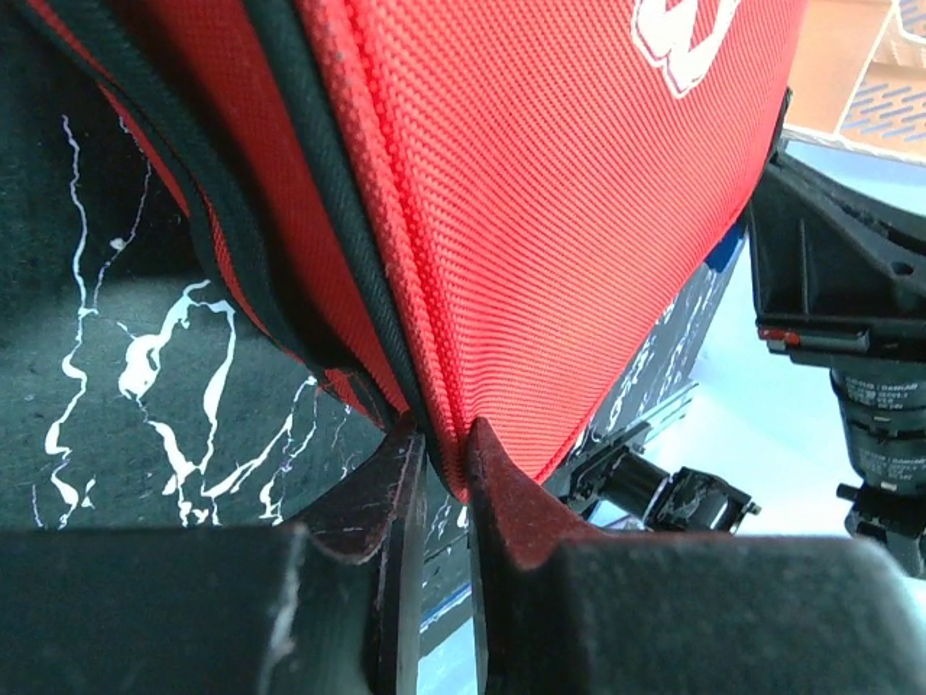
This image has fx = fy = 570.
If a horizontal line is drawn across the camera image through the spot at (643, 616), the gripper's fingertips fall above it.
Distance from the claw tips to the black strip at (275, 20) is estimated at 103 millimetres.
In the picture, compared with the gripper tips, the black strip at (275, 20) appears higher.
